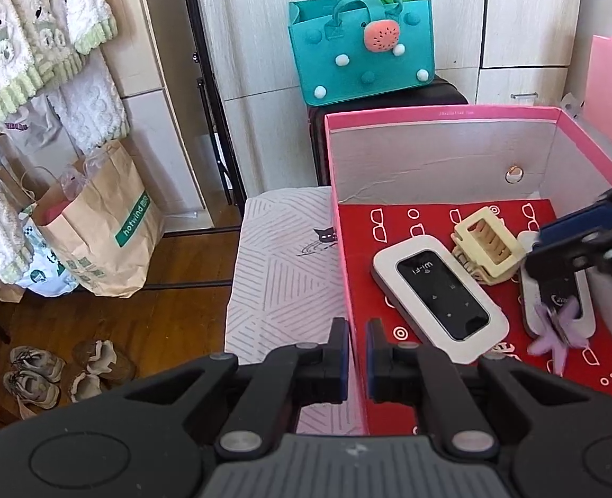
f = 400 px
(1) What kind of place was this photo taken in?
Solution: It was taken indoors, in a room with a dark wooden floor and pale cabinets.
(2) Estimate depth: the blurred purple butterfly clip at (557, 332). Report lengths in inches.
Solution: ~9.1 inches
(3) What's the camera's distance to the teal felt bag at (361, 46)? Report lengths in inches.
Solution: ~28.1 inches
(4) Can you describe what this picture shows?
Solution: A dark gripper is at the wall of a pink-rimmed box that has a red patterned lining and several small objects inside, with bags, shoes and pale cabinets in the background.
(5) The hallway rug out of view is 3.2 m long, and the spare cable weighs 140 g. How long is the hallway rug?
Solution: The hallway rug is 3.2 m long.
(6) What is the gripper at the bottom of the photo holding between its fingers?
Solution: The edge of the pink-rimmed box
(7) The white patterned cloth at (285, 278) is how far from the camera? Report lengths in inches.
Solution: ~12.5 inches
